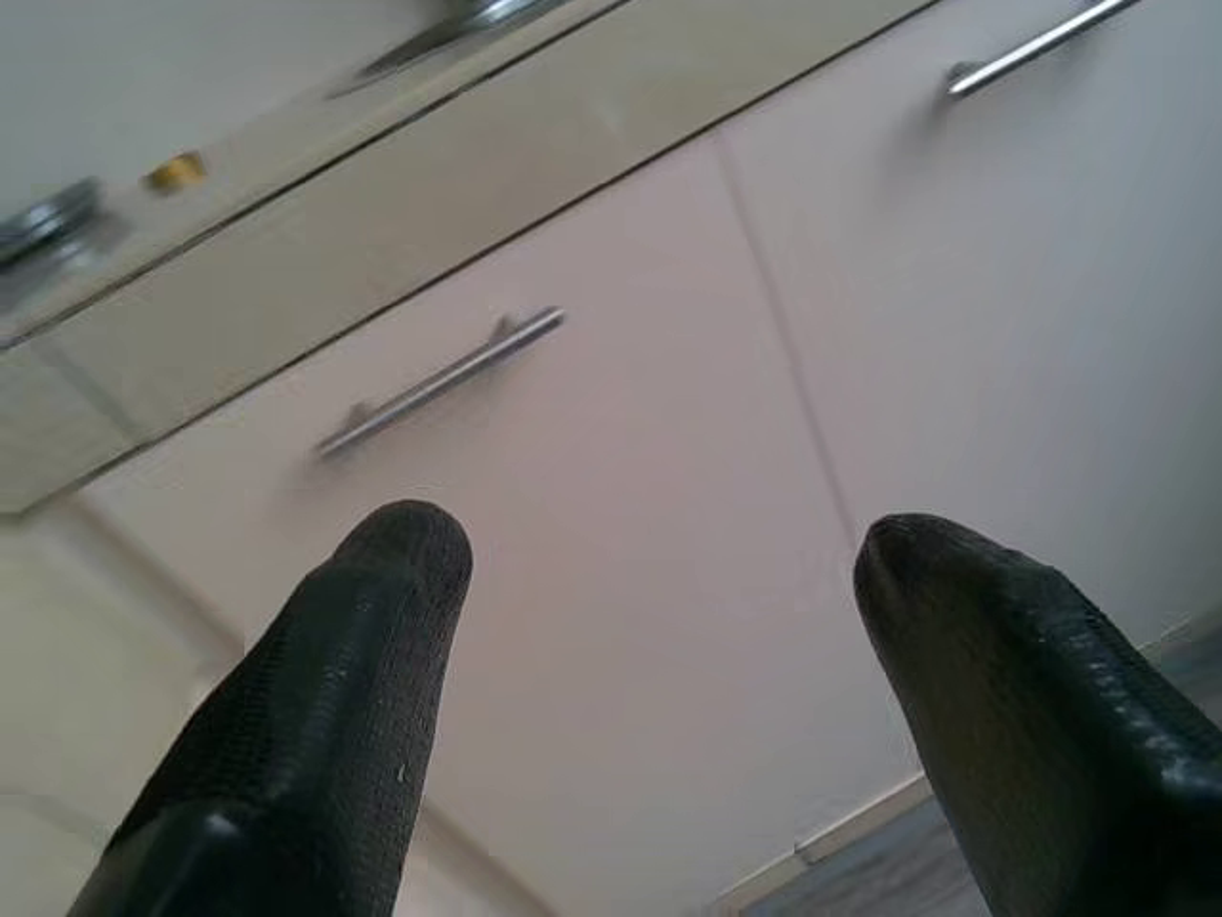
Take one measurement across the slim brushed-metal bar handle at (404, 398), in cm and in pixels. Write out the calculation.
True size ≈ 15.3 cm
Endpoints: (315, 450), (558, 310)
Apparent size = √((558 - 315)² + (450 - 310)²) = 280 px
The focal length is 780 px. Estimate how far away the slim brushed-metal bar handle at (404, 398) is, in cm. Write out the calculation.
Depth = focal length · true size / apparent size = 780 · 15.3 / 280 = 42.6 cm
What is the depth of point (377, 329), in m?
0.41
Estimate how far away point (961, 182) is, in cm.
48.4
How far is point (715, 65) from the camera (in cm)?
40.4
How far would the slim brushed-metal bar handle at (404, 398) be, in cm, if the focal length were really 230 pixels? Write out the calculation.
Depth = focal length · true size / apparent size = 230 · 15.3 / 280 = 12.6 cm
